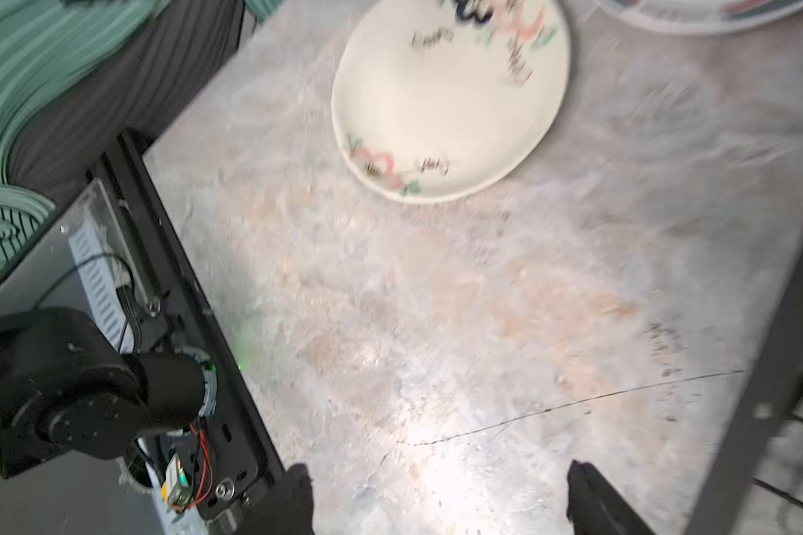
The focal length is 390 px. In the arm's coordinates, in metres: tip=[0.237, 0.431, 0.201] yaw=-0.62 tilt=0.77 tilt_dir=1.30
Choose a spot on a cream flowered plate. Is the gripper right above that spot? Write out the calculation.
Cream flowered plate: pixel (455, 63)
Where the gripper would land: (522, 412)
Offset right in the picture ≈ -0.043 m
Offset up in the picture ≈ 0.264 m
Picture right, in the arm's axes = (cos(yaw), sin(yaw)) = (cos(-0.62), sin(-0.62)) = (0.814, -0.581)
Picture up, in the arm's axes = (-sin(yaw), cos(yaw)) = (0.581, 0.814)
Move = offset right * picture right + offset up * picture up = -0.043 * (0.814, -0.581) + 0.264 * (0.581, 0.814) = (0.118, 0.240) m
Goal = tip + move = (0.237, 0.431) + (0.118, 0.240) = (0.355, 0.671) m
Length of the move = sqrt(0.118^2 + 0.240^2) = 0.267 m
Lined up (within 0.02 m)? 0.267 >= 0.02, so no
